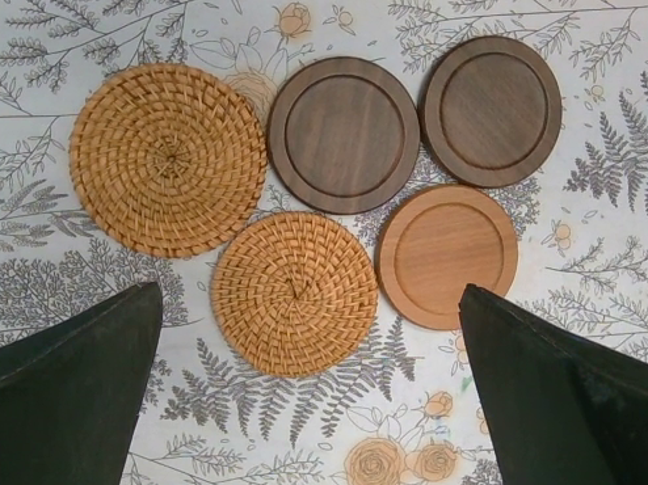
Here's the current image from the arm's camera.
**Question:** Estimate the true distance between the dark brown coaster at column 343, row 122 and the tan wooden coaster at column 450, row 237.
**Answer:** 9.5 centimeters

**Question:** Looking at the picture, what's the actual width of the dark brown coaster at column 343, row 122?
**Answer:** 8.7 centimeters

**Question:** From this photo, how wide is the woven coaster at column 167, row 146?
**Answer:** 10.7 centimeters

